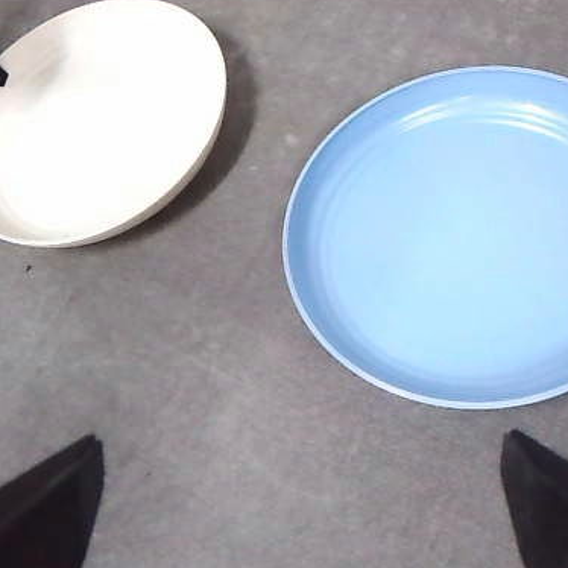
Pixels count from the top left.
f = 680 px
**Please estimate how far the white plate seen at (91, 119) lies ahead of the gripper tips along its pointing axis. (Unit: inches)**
That'd be 14.9 inches.

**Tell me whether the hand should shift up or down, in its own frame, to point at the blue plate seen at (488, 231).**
Move the gripper down.

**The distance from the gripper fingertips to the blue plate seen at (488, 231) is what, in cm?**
It's 27.4 centimetres.

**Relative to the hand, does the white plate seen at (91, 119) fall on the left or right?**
Should be left.

